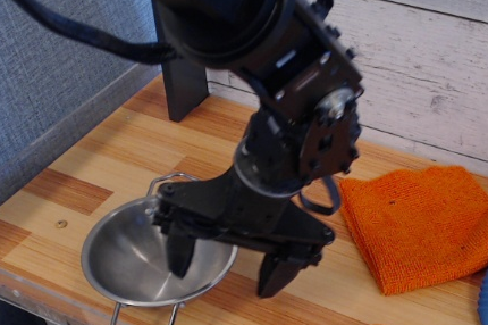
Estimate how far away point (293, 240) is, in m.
0.40
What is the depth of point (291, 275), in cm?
41.3
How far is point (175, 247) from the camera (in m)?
0.40
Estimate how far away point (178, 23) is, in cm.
23.2
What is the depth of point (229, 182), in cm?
39.6
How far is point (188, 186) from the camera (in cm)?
38.4
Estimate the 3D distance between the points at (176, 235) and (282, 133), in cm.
10.3
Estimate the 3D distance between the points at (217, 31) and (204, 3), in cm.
2.0
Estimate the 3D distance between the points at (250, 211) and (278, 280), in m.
0.06
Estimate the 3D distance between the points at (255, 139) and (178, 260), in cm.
10.7
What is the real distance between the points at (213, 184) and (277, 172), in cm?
6.9
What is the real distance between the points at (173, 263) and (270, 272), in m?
0.06
